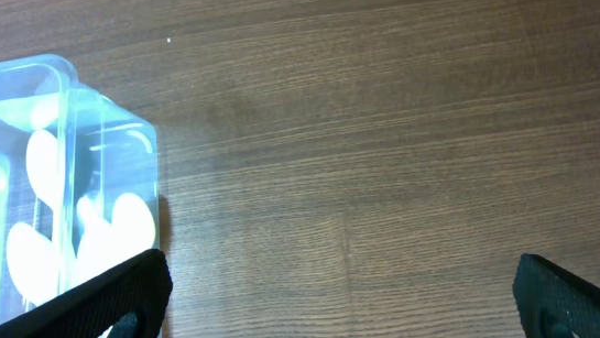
(1) Tool tip moves 10cm along its heading. Still short of the container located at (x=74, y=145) afterwards? (Y/N)
Solution: Y
(2) Is the target, the container, left or right of where the fingers are? Reply in plain English.
Solution: Relative to the gripper, the container is on the left.
